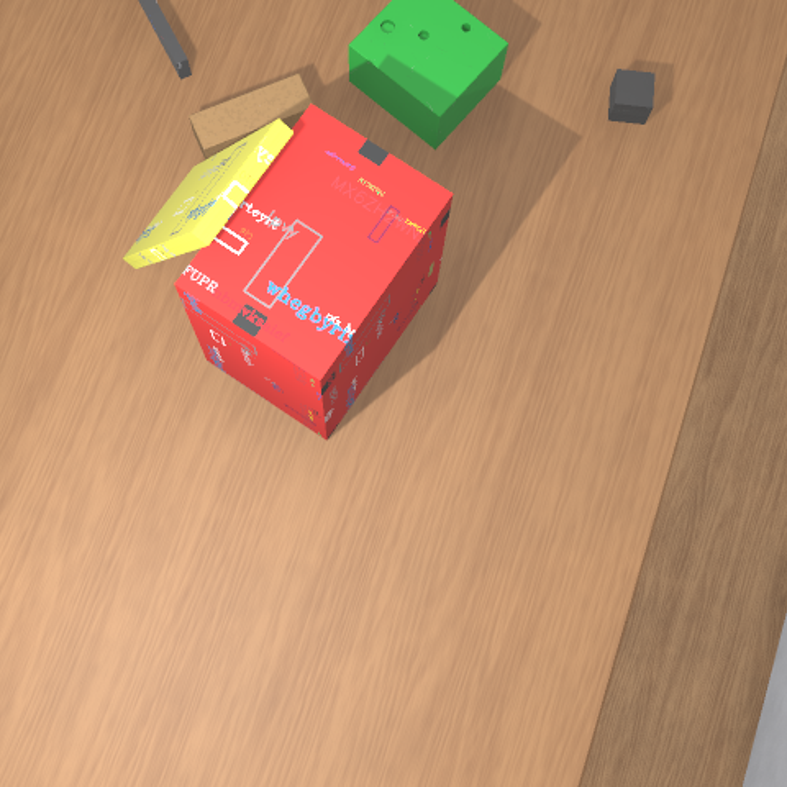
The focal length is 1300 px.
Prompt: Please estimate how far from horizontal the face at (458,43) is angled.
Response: 0°

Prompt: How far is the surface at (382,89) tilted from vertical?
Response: 0°

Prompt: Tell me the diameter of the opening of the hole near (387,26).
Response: 1 cm

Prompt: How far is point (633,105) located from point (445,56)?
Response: 13 cm

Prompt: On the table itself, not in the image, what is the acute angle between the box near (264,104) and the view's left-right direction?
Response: 24°

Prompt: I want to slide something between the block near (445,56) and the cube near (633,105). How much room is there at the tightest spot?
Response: 8 cm

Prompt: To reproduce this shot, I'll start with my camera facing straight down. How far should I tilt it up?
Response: 14°

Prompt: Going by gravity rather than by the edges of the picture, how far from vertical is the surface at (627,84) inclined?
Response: 90°

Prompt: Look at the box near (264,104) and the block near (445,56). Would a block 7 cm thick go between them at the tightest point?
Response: no

